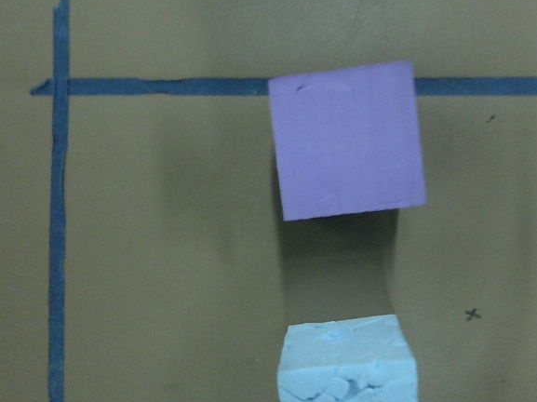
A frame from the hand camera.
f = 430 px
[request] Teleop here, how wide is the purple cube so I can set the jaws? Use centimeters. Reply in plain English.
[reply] Just about 6.0 centimetres.
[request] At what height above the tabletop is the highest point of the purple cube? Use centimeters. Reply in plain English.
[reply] Its top is 6.0 centimetres up.
